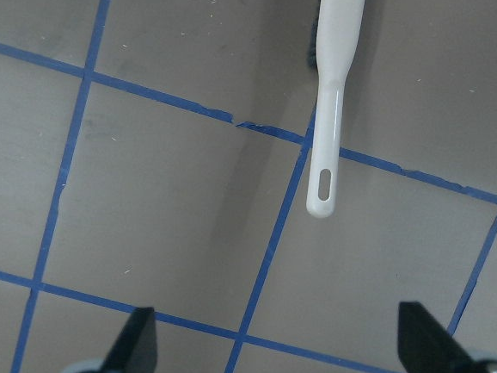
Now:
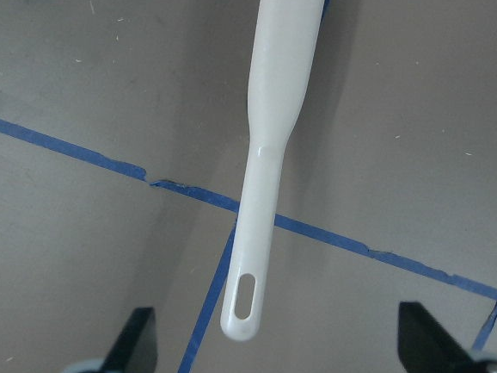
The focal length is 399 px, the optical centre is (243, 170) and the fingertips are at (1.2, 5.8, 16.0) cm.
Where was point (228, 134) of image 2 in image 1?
[294, 84]
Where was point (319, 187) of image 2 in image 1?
[362, 121]
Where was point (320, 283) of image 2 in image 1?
[365, 197]
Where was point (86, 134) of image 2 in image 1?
[188, 89]
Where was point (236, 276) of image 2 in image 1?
[318, 171]
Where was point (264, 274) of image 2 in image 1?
[335, 171]
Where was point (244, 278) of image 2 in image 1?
[323, 172]
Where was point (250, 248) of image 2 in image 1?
[326, 151]
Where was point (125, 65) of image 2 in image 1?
[217, 36]
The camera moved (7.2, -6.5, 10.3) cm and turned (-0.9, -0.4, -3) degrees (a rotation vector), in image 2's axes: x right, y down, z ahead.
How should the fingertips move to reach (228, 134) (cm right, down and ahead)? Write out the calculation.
Same point in image 1: (294, 84)
Lens distortion: small
Corrected for the turn = (294, 84) rotated by (0.9, 0.4, 3) degrees = (302, 80)
Shift in x = 302 − 228 = 74 px
Pixels from centre = 302 − 243 = 59 px
Depth = (focal length × move right − pixels from centre × move ahead) ÷ shift = (399 × 7.2 − 59 × 10.3) ÷ 74 = (2872.8 − 607.7) ÷ 74 = 2265.1 ÷ 74 = 30.6 cm
Right of the camera = (x − centre x) × depth ÷ focal length = (228 − 243) × 30.6 ÷ 399 = -1.2 cm
Down from the camera = (y − centre y) × depth ÷ focal length = (134 − 170) × 30.6 ÷ 399 = -2.8 cm
From the fingertips = (right, down, depth) − fingertips = (-1.2, -2.8, 30.6) − (1.2, 5.8, 16.0) = (-2.4, -8.6, 14.6) cm
If I closed now, would that point be between the fingertips? no
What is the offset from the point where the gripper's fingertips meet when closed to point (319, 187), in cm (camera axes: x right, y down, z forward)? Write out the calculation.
Same point in image 1: (362, 121)
Lens distortion: small
Corrected for the turn = (362, 121) rotated by (0.9, 0.4, 3) degrees = (368, 121)
Shift in y = 121 − 187 = -66 px
Pixels from centre = 121 − 170 = -49 px
Depth = (focal length × move down − pixels from centre × move ahead) ÷ shift = (399 × (-6.5) − (-49) × 10.3) ÷ (-66) = (-2593.5 − (-504.7)) ÷ (-66) = -2088.8 ÷ (-66) = 31.6 cm
Right of the camera = (x − centre x) × depth ÷ focal length = (319 − 243) × 31.6 ÷ 399 = 6.0 cm
Down from the camera = (y − centre y) × depth ÷ focal length = (187 − 170) × 31.6 ÷ 399 = 1.3 cm
From the fingertips = (right, down, depth) − fingertips = (6.0, 1.3, 31.6) − (1.2, 5.8, 16.0) = (4.8, -4.5, 15.6) cm
If I closed now, would that point be between the fingertips? no
